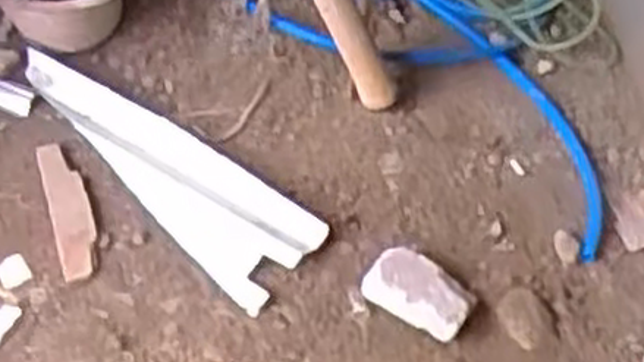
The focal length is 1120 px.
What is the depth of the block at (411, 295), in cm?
160.4
